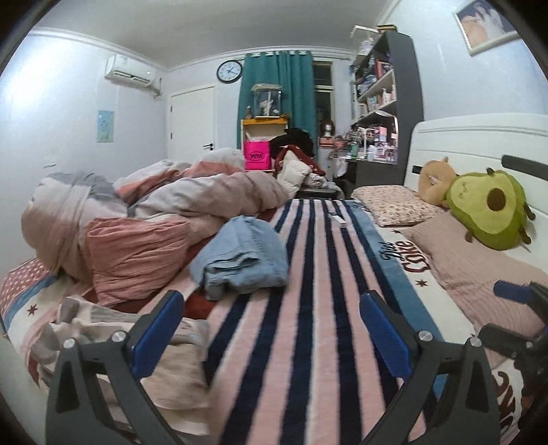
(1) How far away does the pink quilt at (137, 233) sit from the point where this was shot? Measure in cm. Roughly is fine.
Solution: Around 43 centimeters.
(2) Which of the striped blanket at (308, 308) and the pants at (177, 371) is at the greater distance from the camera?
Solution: The striped blanket.
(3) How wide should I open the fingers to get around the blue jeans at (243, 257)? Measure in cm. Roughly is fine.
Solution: Around 25 centimeters.
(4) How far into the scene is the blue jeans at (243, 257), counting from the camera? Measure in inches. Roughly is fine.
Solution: Around 18 inches.
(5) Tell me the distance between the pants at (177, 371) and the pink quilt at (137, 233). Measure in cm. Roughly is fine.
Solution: Around 37 centimeters.
